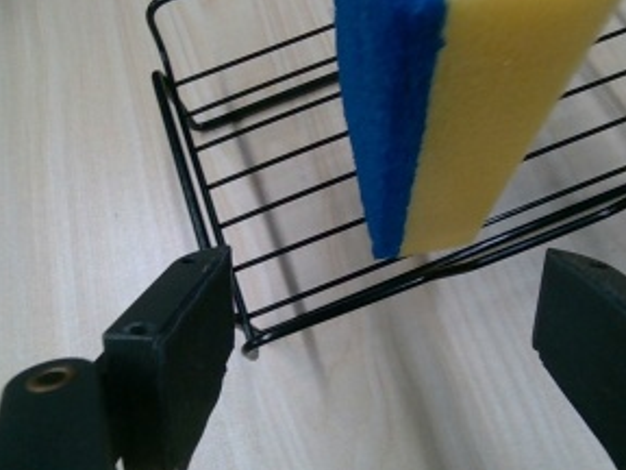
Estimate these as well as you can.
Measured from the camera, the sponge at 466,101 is 3.1 in away.
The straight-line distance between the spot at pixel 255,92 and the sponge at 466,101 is 6.9 in.
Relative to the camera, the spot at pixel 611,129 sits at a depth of 8.0 in.
